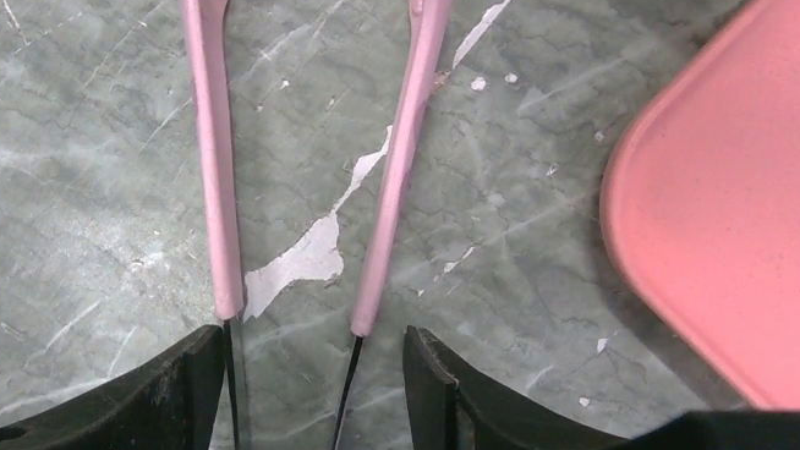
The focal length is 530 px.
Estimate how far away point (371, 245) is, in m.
0.148
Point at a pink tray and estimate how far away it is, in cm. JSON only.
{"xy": [722, 190], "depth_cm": 14.3}
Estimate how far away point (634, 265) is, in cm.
13.8
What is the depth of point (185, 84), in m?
0.145
